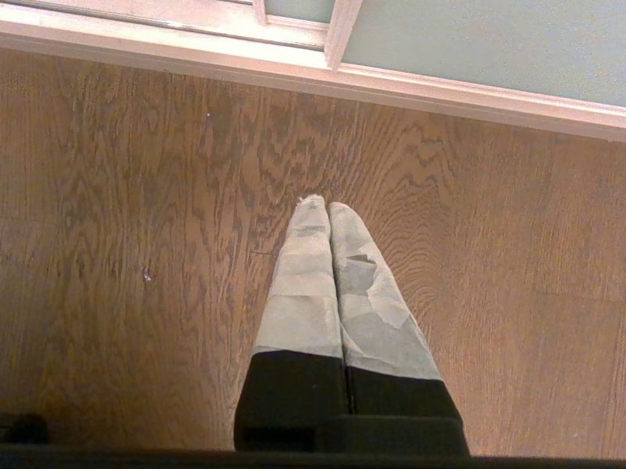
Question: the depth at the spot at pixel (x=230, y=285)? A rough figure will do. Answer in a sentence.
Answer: From where the picture was taken, the spot at pixel (x=230, y=285) is about 56 cm away.

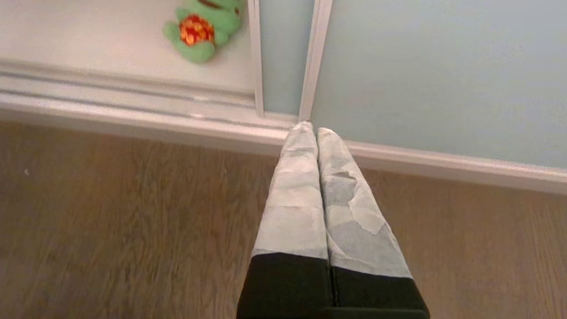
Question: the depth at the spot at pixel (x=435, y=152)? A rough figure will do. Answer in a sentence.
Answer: From where the picture was taken, the spot at pixel (x=435, y=152) is about 67 cm away.

